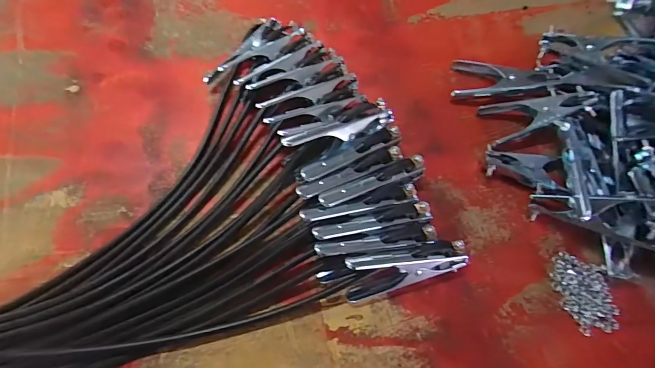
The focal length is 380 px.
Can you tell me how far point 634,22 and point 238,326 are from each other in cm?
59.1

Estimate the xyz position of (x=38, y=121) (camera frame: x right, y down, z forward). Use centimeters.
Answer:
(-37.3, -8.0, 48.9)

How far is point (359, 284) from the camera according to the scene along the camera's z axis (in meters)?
0.42

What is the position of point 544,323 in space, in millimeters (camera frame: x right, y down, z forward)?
(242, 156, 422)

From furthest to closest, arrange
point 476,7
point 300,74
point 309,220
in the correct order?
point 476,7 > point 300,74 > point 309,220

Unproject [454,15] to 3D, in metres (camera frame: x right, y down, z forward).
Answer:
(0.189, -0.250, 0.562)

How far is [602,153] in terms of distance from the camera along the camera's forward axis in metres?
0.45

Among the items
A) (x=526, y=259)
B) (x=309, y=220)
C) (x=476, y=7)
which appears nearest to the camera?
(x=309, y=220)

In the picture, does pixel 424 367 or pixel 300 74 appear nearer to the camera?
pixel 424 367

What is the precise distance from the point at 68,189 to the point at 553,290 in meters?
0.58

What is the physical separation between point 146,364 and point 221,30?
0.44 meters

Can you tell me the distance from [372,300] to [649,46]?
43.7 centimetres

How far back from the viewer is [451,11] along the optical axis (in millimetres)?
564

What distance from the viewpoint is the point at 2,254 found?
0.43 metres

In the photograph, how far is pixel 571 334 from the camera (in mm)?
420

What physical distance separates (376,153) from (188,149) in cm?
23.6

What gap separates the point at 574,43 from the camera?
0.47 meters

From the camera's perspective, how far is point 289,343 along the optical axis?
0.40 meters

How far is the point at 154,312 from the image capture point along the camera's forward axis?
16.13 inches

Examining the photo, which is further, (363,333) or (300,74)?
(300,74)

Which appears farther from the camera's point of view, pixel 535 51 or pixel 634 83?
pixel 535 51

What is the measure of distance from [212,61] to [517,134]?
1.352 ft

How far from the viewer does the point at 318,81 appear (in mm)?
478
